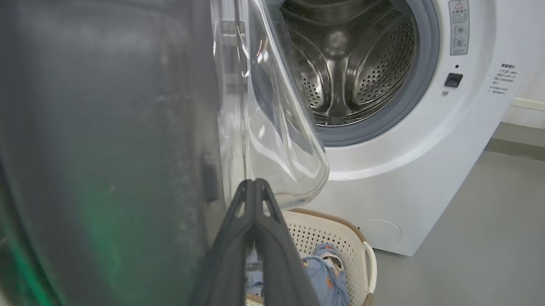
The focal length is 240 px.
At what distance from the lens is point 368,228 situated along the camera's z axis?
0.577m

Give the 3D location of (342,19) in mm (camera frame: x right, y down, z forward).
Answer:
(120, -229, 403)

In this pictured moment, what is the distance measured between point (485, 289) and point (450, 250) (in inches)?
4.26

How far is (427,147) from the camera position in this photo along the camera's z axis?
1.432 feet

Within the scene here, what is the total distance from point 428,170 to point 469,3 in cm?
28.0

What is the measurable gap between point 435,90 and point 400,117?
0.067m

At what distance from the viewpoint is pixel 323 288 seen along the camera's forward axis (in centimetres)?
46.1

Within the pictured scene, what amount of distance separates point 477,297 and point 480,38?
22.02 inches

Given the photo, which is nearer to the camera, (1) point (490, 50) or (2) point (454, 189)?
(1) point (490, 50)

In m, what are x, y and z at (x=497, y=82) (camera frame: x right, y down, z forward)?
(0.336, -0.105, 0.352)

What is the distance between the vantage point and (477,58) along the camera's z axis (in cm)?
35.4

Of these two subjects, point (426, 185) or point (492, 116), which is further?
point (426, 185)

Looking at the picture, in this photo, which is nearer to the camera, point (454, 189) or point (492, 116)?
point (492, 116)

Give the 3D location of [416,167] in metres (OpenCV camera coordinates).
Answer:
(0.271, 0.028, 0.460)

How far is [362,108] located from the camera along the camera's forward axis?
1.529 ft

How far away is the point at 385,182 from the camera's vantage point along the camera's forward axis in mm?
495

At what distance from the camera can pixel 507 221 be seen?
29.35 inches

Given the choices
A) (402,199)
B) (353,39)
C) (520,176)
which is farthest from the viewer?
(520,176)

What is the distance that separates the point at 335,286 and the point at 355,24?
48.8 centimetres

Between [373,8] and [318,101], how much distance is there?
186 millimetres

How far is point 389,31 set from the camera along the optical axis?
387 millimetres

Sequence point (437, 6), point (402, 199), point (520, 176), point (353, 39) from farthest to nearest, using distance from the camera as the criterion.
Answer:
point (520, 176), point (402, 199), point (353, 39), point (437, 6)

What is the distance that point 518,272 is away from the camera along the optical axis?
1.967ft
